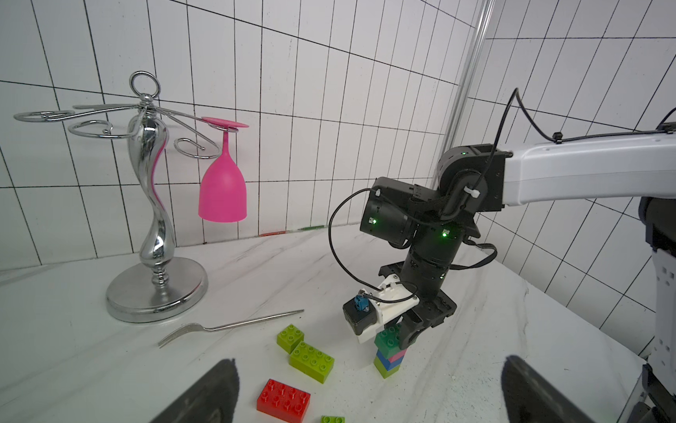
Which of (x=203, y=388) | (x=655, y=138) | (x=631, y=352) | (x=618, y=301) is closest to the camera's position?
(x=203, y=388)

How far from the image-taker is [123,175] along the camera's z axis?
567 mm

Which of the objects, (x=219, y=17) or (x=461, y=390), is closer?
(x=461, y=390)

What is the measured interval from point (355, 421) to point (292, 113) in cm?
60.2

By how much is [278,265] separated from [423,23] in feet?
2.351

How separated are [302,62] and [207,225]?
434 mm

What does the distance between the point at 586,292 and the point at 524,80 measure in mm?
583

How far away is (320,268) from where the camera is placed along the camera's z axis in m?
0.624

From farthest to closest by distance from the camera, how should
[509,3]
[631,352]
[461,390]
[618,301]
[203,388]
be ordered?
1. [509,3]
2. [618,301]
3. [631,352]
4. [461,390]
5. [203,388]

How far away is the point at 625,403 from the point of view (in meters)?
0.417

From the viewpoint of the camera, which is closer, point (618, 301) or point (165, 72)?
point (165, 72)

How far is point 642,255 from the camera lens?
1.794 ft

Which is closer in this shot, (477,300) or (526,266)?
(477,300)

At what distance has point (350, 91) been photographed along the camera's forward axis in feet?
2.348

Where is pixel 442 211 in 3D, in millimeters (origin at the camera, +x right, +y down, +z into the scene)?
(116, 0, 281)

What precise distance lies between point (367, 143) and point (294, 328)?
553 mm

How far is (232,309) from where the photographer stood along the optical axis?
489 millimetres

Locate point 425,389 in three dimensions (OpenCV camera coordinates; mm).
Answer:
(140, 265, 403)

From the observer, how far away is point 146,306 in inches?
17.97

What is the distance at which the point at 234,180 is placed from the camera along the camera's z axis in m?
0.511

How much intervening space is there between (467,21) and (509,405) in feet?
3.259

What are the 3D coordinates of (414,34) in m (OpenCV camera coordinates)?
(0.216, -0.461, 0.730)

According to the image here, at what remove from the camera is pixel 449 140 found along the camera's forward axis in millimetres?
962
